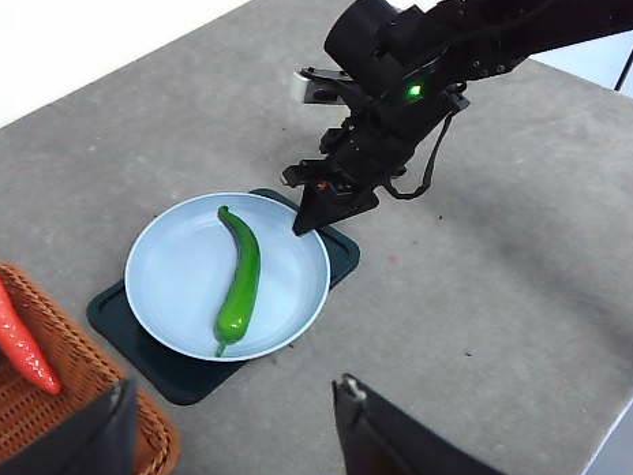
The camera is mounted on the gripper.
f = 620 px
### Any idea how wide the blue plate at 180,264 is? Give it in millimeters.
208

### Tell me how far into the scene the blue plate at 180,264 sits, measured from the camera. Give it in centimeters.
67.7

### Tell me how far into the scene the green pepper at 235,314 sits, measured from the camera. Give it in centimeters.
60.3

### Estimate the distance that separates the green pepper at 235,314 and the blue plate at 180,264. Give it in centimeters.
10.8

